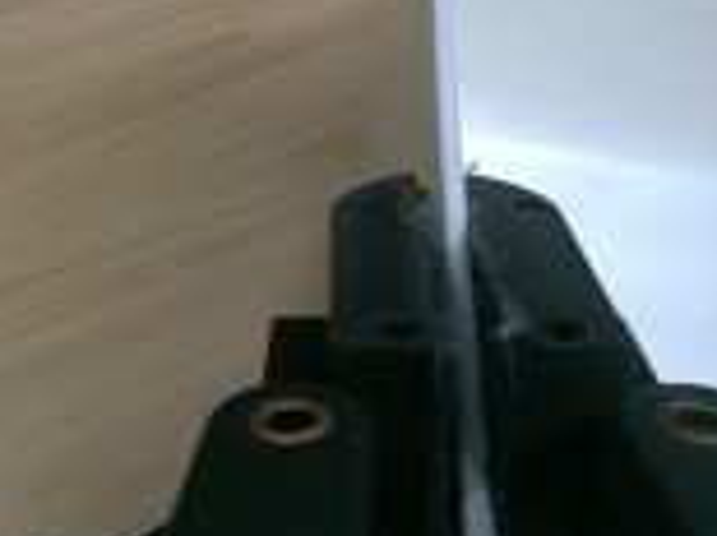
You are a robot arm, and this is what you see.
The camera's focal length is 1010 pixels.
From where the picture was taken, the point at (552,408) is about 79 mm away.
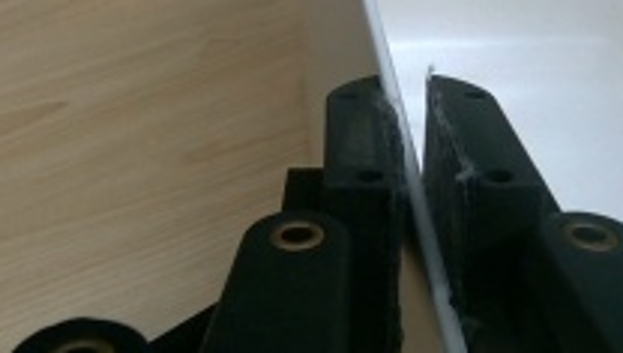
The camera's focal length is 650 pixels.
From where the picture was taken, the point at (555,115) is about 281 mm away.
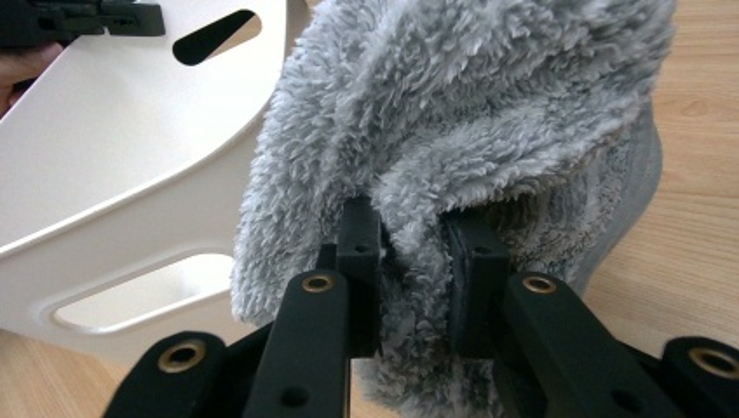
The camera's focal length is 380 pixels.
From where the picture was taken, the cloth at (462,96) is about 86 mm away.
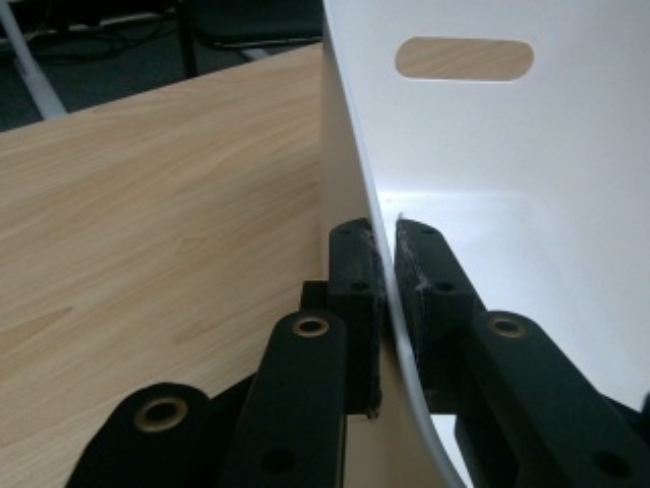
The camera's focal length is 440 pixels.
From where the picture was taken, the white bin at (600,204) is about 259 mm away.
